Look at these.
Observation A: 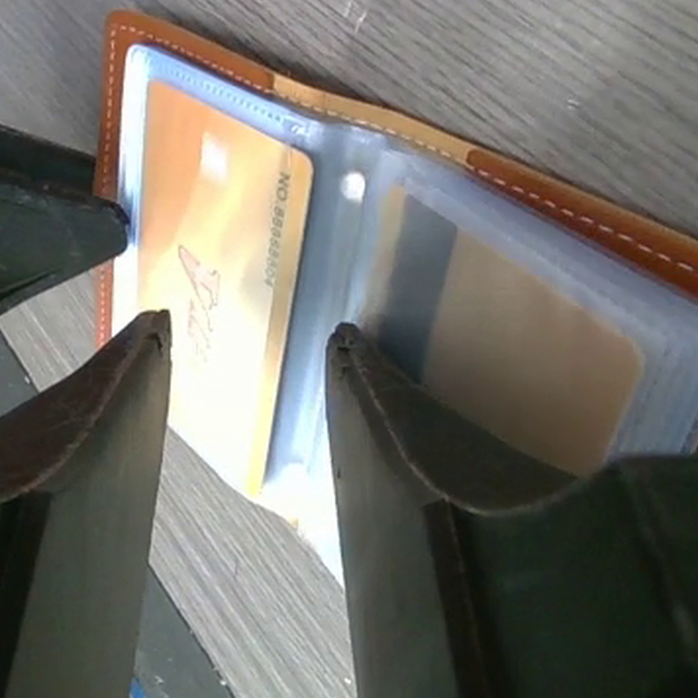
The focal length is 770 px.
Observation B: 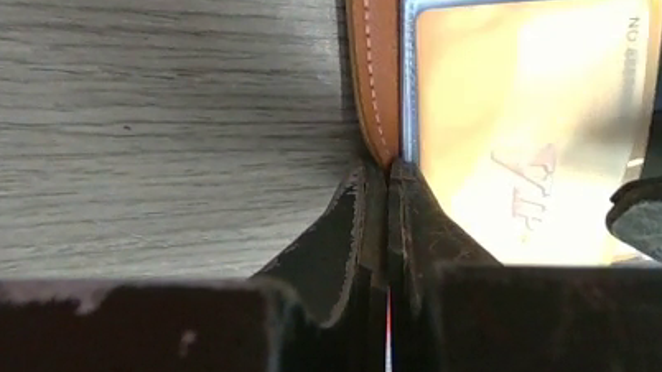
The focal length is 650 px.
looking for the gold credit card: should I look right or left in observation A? left
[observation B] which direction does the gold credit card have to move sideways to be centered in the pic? left
